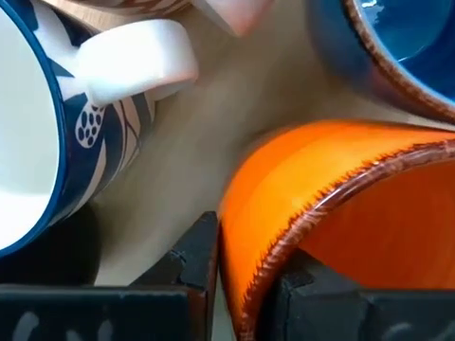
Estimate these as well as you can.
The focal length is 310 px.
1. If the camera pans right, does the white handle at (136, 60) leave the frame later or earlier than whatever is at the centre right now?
earlier
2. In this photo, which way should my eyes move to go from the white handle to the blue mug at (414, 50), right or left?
right
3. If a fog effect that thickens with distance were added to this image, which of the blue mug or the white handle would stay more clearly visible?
the white handle
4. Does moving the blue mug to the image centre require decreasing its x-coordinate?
yes
